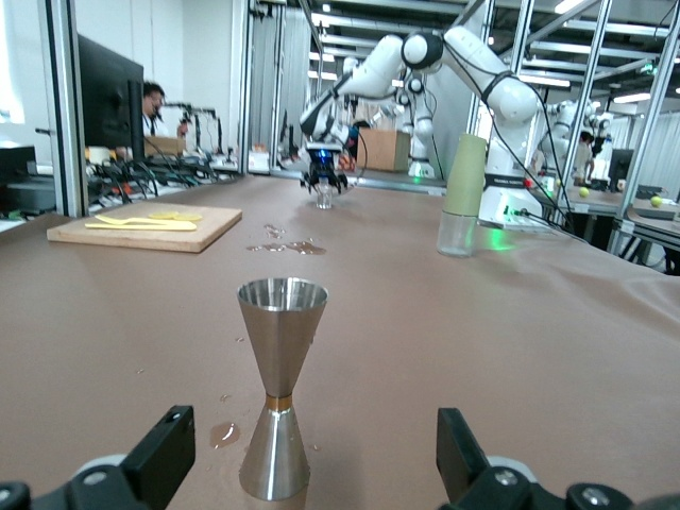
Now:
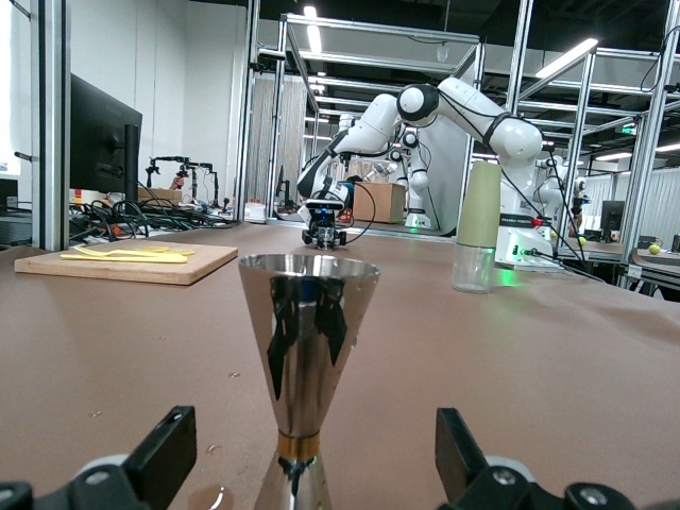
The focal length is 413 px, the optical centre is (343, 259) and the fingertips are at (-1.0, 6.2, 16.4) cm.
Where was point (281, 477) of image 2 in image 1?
[268, 420]
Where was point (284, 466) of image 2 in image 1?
[270, 413]
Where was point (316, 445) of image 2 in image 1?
[289, 402]
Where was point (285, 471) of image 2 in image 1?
[271, 416]
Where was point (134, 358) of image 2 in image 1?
[160, 325]
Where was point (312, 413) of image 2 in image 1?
[287, 382]
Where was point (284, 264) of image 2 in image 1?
[267, 293]
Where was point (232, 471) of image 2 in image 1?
[238, 413]
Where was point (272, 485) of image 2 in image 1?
[263, 424]
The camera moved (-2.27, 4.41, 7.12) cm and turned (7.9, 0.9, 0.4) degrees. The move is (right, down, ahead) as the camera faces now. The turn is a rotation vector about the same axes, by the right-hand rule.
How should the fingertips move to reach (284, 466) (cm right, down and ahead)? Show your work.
Same point in image 1: (270, 413)
Lens distortion: small
With the camera's turn undone = (270, 413) rotated by (-7.9, -0.9, -0.4) degrees = (260, 483)
Shift in x = 260 - 284 = -24 px
Pixels from centre = 260 - 343 = -83 px
Depth = (focal length * move right - pixels from centre * move ahead) / shift = (413 * (-2.27) - (-83) * 7.12) / (-24) = (-937.51 - (-590.96)) / (-24) = -346.55 / (-24) = 14.4 cm
Right of the camera = (x - centre x) * depth / focal length = (284 - 343) * 14.4 / 413 = -2.1 cm
Down from the camera = (y - centre y) * depth / focal length = (466 - 259) * 14.4 / 413 = 7.2 cm
From the fingertips = (right, down, depth) - fingertips = (-2.1, 7.2, 14.4) - (-1.0, 6.2, 16.4) = (-1.1, 1.0, -2.0) cm
Between the fingers? yes
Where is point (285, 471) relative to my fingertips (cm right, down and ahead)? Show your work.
Same point in image 1: (271, 416)
Lens distortion: small
With the camera's turn undone = (271, 416) rotated by (-7.9, -0.9, -0.4) degrees = (261, 486)
Shift in x = 261 - 285 = -24 px
Pixels from centre = 261 - 343 = -82 px
Depth = (focal length * move right - pixels from centre * move ahead) / shift = (413 * (-2.27) - (-82) * 7.12) / (-24) = (-937.51 - (-583.84)) / (-24) = -353.67 / (-24) = 14.7 cm
Right of the camera = (x - centre x) * depth / focal length = (285 - 343) * 14.7 / 413 = -2.1 cm
Down from the camera = (y - centre y) * depth / focal length = (471 - 259) * 14.7 / 413 = 7.5 cm
From the fingertips = (right, down, depth) - fingertips = (-2.1, 7.5, 14.7) - (-1.0, 6.2, 16.4) = (-1.1, 1.3, -1.7) cm
Between the fingers? maybe
